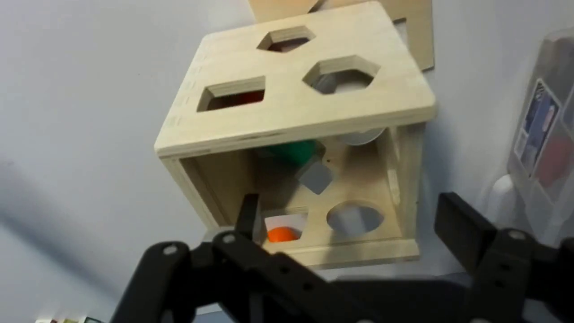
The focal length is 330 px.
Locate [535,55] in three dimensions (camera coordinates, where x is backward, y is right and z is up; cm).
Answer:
(-28.5, 21.3, 9.3)

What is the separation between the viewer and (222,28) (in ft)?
0.894

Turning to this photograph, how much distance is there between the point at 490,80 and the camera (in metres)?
0.302

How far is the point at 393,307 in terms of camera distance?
0.086 meters

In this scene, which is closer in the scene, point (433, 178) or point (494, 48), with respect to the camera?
point (494, 48)

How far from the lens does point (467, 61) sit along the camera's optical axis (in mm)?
289

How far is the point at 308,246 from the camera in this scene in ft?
0.837

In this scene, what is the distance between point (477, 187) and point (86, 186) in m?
0.470

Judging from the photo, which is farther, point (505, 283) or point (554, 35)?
point (554, 35)

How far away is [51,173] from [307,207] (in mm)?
309

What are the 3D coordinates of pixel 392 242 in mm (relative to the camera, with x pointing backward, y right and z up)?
(-241, 75, -58)

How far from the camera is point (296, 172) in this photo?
31.8cm

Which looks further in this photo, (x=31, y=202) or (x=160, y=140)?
(x=31, y=202)

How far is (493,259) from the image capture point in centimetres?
9.6

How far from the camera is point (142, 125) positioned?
1.107 feet

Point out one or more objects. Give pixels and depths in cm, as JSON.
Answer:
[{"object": "green block", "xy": [294, 151], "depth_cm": 30.8}]

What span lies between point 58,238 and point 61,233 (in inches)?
0.72

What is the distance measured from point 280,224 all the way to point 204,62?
264 mm
